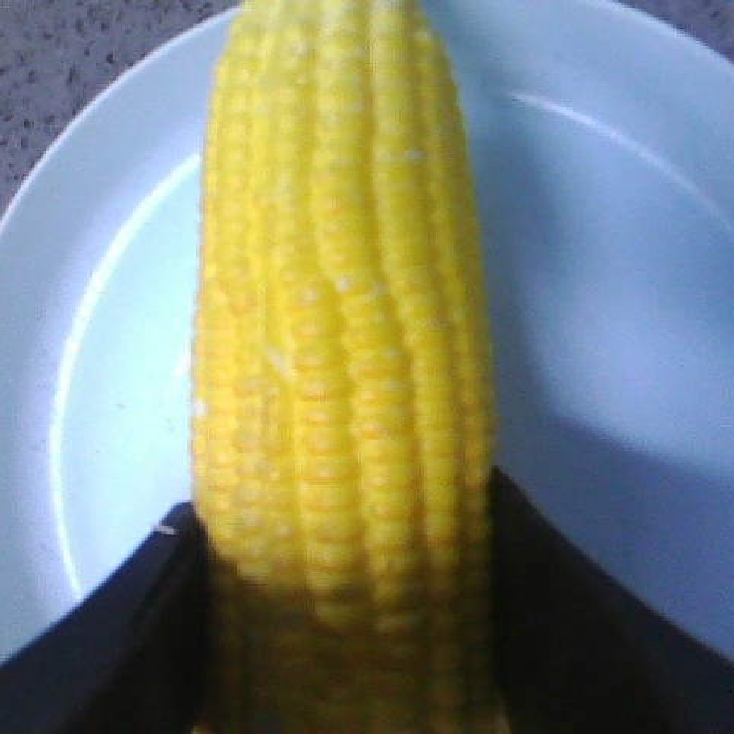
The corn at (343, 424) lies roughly 24 millimeters from the fingertips.
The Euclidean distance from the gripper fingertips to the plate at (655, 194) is 83 millimeters.
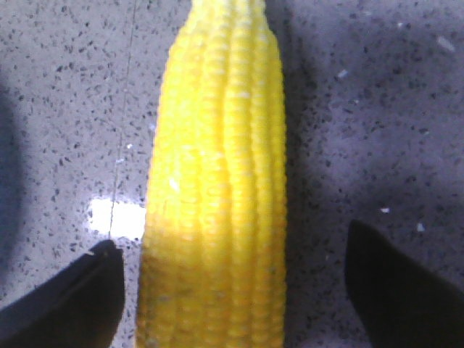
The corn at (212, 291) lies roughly 17 millimeters from the fingertips.
